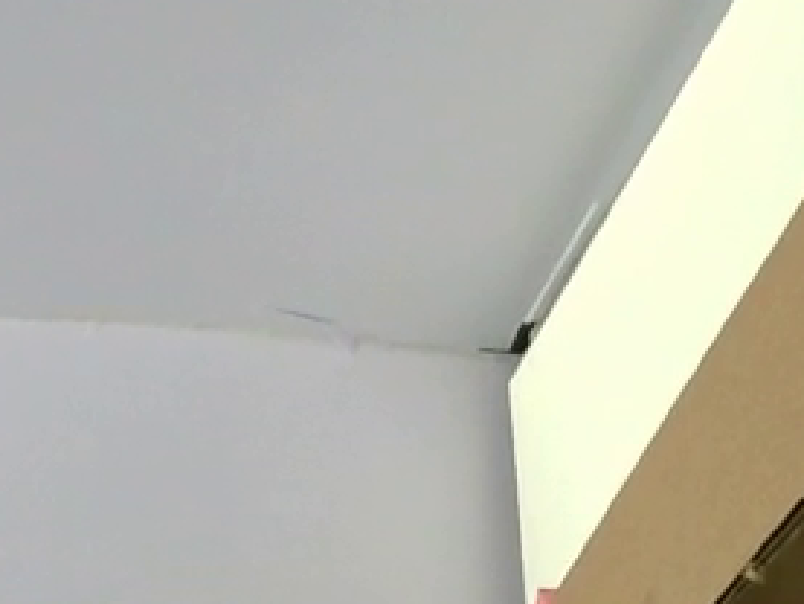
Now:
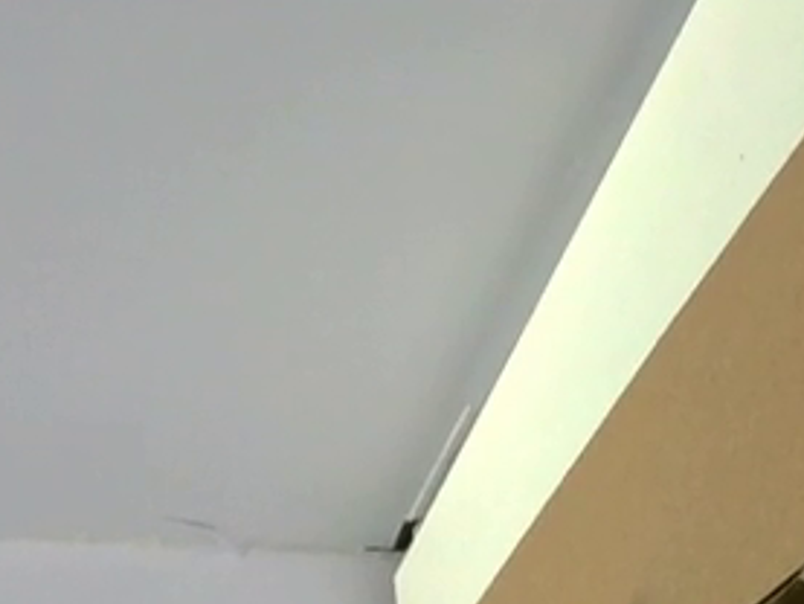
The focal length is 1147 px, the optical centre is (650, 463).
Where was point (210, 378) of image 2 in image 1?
[319, 162]
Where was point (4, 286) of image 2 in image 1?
[98, 48]
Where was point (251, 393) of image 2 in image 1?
[362, 180]
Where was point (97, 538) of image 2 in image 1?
[206, 326]
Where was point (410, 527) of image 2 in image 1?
[528, 330]
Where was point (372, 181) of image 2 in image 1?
out of view
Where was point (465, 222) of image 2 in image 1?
out of view
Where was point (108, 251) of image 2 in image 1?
[208, 12]
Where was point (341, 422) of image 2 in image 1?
[457, 217]
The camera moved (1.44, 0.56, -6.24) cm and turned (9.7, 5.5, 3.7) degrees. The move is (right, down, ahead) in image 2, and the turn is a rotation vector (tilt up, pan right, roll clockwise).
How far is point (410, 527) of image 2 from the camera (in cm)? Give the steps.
In image 1: (528, 330)
Lens distortion: small
Without the rotation = (528, 330) rotated by (-9.7, -5.5, -3.7) degrees = (414, 536)
Shift in y = 536 - 527 = 9 px, too small to triangulate
Estimated depth ≈ 99.6 cm
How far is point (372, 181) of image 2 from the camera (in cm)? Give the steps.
In image 1: out of view, so can't triangulate
Estimated depth ≈ 66.7 cm
